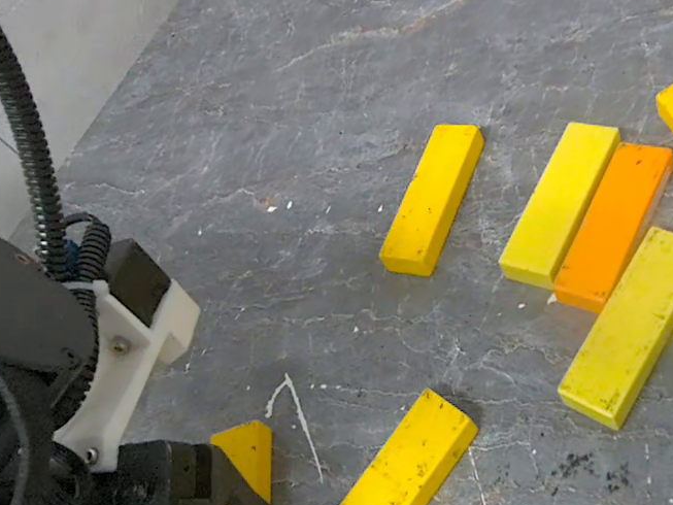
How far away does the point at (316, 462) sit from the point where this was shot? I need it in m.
0.350
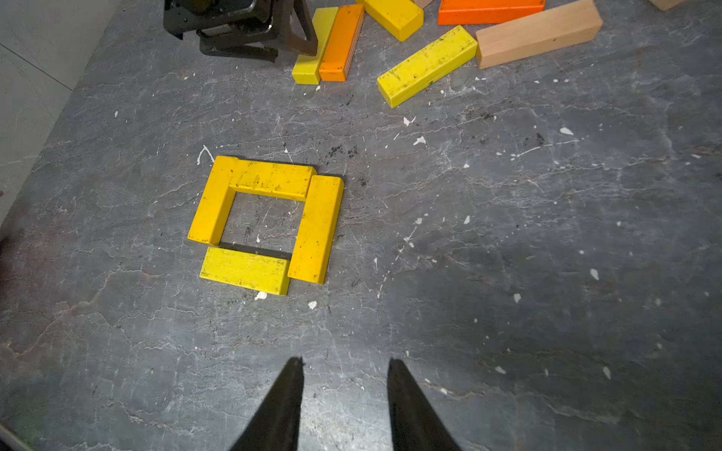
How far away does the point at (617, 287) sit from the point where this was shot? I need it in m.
0.166
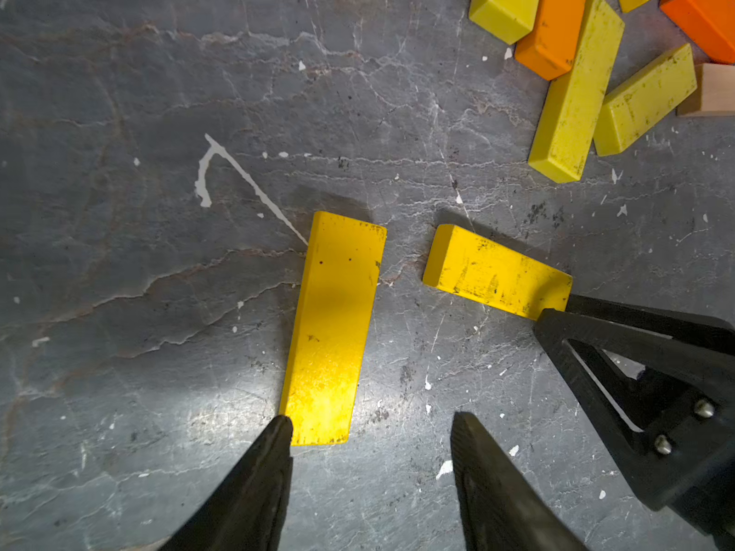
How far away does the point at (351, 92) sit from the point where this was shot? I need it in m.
0.132
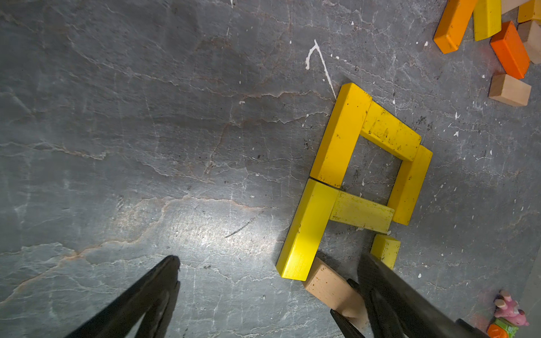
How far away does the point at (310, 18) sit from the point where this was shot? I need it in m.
0.166
